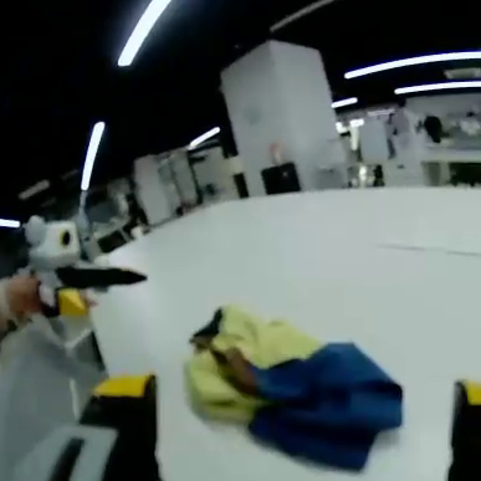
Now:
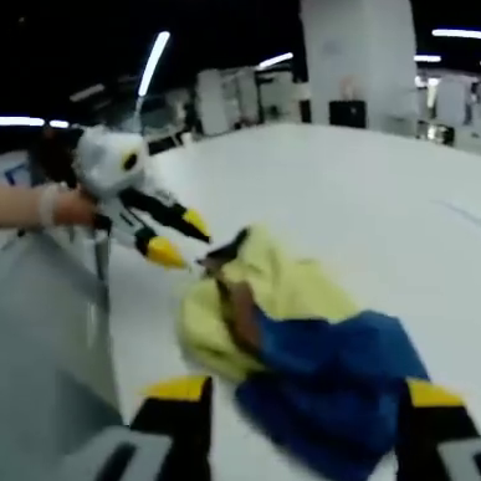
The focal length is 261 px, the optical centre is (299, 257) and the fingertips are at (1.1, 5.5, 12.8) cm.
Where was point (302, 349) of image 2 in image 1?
[288, 381]
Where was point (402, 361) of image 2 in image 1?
[361, 369]
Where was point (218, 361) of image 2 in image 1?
[227, 408]
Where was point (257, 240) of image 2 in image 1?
[232, 315]
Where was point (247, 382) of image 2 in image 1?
[256, 417]
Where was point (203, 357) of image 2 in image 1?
[214, 409]
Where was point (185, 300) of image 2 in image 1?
[190, 371]
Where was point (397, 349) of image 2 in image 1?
[356, 363]
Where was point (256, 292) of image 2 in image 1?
[244, 352]
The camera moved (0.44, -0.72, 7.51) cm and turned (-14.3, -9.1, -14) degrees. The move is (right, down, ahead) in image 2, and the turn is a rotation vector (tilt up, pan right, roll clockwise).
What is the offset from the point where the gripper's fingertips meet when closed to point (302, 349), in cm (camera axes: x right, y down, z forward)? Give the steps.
Same point in image 1: (288, 381)
Lens distortion: too large to triangulate
Estimated depth ≈ 17.1 cm
Right of the camera ≈ 0.2 cm
Down from the camera ≈ 6.2 cm
Offset = (right, down, depth) - fingertips = (0.2, 6.2, 17.1) - (1.1, 5.5, 12.8) = (-0.9, 0.7, 4.3) cm
Is that point where the fingertips would close? no
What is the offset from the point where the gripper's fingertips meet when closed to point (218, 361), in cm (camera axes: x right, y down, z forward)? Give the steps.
Same point in image 1: (227, 408)
Lens distortion: too large to triangulate
Estimated depth ≈ 19.7 cm
Right of the camera ≈ -6.8 cm
Down from the camera ≈ 8.5 cm
Offset = (right, down, depth) - fingertips = (-6.8, 8.5, 19.7) - (1.1, 5.5, 12.8) = (-7.9, 3.0, 6.9) cm
Is that point where the fingertips would close? no
